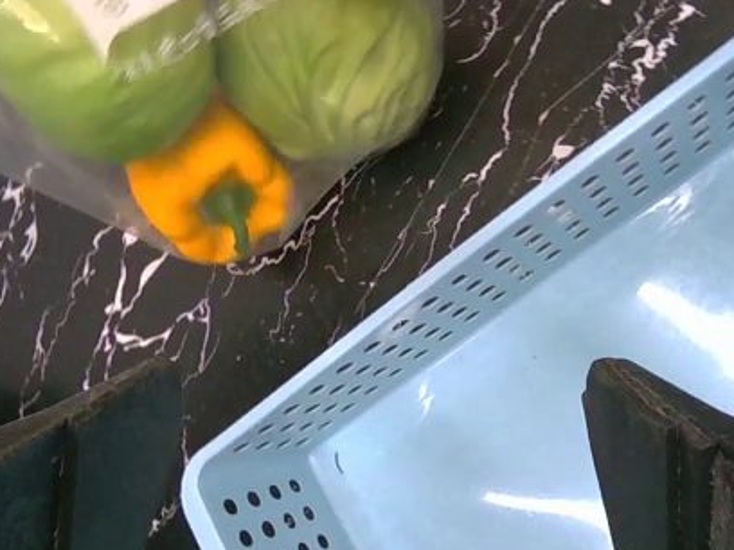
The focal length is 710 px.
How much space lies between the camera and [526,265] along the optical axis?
0.29 m

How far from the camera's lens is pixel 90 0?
0.23 metres

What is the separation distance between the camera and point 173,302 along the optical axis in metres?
0.42

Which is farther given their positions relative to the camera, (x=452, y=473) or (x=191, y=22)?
(x=452, y=473)

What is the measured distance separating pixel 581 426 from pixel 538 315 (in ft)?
0.17

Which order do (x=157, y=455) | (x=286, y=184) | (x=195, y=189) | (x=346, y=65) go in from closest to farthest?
(x=157, y=455) < (x=346, y=65) < (x=195, y=189) < (x=286, y=184)

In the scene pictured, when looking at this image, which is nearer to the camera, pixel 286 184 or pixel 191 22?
pixel 191 22

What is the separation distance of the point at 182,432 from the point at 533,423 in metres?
0.20

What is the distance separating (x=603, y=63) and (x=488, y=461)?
192mm

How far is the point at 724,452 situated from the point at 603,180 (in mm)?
180

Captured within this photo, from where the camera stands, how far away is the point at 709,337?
28.4 cm

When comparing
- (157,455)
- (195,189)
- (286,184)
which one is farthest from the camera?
(286,184)

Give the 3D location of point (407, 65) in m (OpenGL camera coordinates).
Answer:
(0.017, 0.084, -0.285)

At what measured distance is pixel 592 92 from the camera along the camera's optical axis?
32.2cm

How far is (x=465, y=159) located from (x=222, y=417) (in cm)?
19.1

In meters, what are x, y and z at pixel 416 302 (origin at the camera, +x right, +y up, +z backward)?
(0.019, -0.010, -0.264)

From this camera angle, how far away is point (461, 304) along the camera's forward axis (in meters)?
0.29

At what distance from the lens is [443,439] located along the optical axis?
0.33m

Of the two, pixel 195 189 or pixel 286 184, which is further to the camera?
pixel 286 184

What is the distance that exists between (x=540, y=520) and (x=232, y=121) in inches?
8.54

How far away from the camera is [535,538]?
308 millimetres

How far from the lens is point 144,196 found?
0.30 metres

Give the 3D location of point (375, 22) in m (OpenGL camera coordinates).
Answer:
(0.003, 0.096, -0.272)
